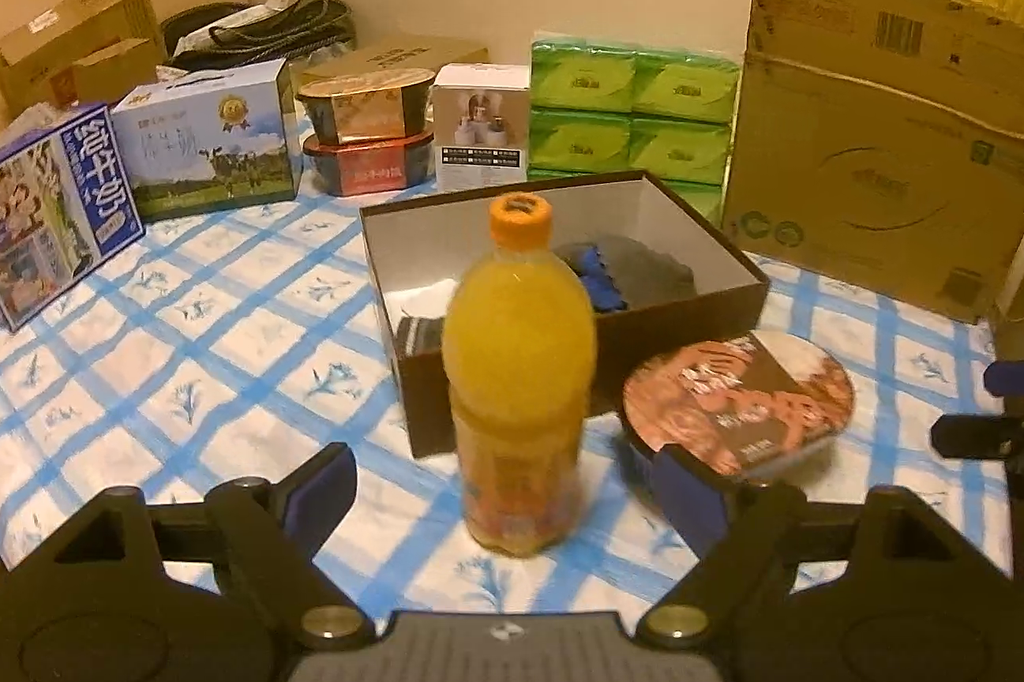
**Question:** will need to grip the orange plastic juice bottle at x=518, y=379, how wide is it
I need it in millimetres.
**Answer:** 85mm

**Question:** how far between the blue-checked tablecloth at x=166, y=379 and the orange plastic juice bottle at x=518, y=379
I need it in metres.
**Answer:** 0.444m

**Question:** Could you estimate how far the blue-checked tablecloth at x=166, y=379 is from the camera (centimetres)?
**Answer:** 55.5cm

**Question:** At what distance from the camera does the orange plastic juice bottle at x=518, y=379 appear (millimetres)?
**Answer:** 311mm

